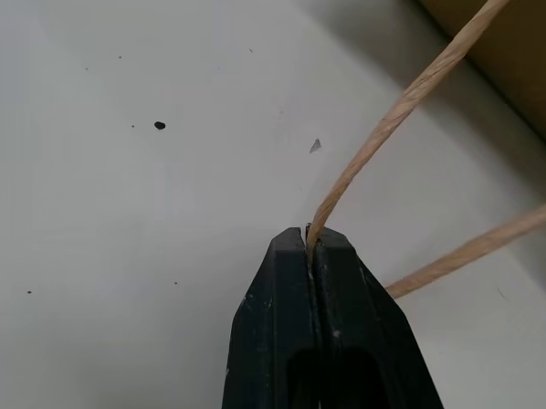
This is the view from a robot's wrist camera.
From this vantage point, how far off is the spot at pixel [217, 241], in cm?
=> Depth: 9.9 cm.
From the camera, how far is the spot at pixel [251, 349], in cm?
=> 6.0 cm or so.
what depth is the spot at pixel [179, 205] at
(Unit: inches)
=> Maybe 4.0 in.
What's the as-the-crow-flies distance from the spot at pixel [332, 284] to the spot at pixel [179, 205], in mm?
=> The distance is about 52 mm.
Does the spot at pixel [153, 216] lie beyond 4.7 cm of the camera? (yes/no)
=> Yes.
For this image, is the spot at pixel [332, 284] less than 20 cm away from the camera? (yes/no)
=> Yes.
